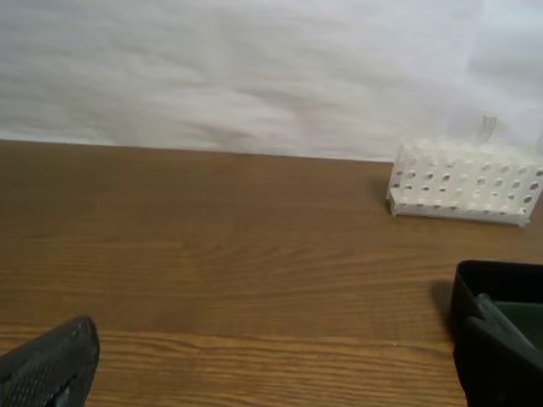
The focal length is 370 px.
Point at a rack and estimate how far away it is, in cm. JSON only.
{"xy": [471, 183], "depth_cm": 45.8}
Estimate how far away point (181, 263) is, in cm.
37.9
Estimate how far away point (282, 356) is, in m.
0.290
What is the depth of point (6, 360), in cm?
7.1
